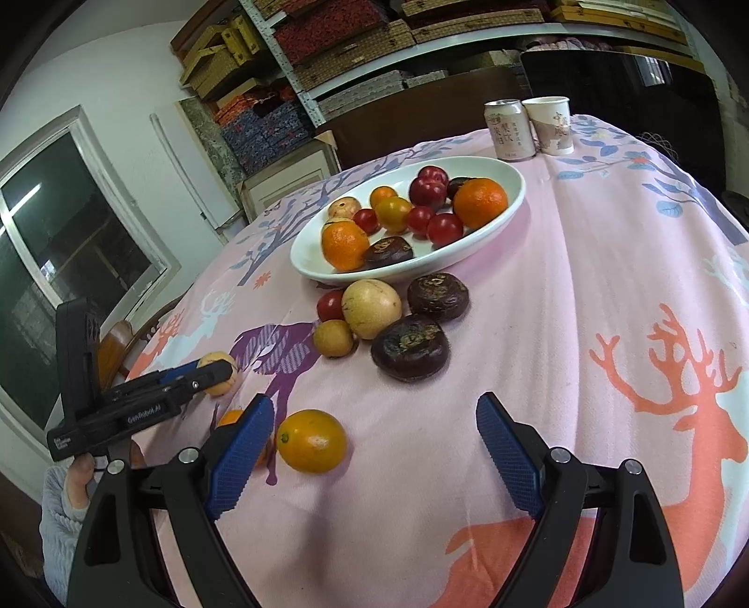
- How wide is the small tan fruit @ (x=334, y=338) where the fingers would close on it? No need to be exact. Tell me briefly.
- I'd say 3 centimeters.
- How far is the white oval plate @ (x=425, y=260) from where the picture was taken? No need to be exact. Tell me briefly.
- 19 centimeters from the camera.
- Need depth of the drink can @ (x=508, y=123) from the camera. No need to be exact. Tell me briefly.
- 30 centimeters from the camera.
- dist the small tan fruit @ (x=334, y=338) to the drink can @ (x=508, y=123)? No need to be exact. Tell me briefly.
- My estimate is 37 centimeters.
